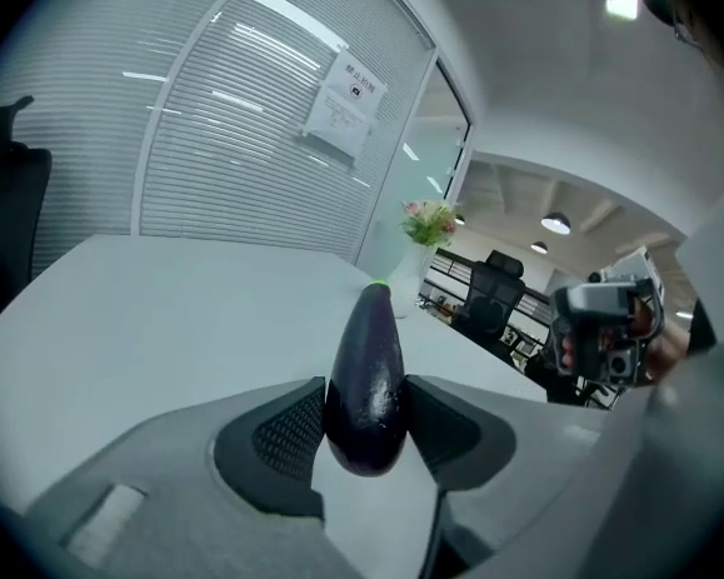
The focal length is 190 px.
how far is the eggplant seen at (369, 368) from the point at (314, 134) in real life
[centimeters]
approx 93.4 centimeters
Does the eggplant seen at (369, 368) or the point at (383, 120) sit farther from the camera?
The point at (383, 120) is more distant.
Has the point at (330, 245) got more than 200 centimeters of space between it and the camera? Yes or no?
No.
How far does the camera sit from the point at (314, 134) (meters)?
0.667 meters.
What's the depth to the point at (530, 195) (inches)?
I'd say 127.6 inches.
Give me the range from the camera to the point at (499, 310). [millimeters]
I'd say 1379 millimeters.
